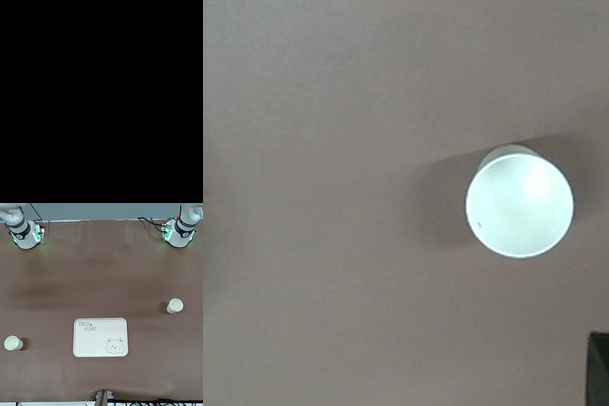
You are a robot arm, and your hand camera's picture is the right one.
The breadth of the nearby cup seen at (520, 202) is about 0.077 m.
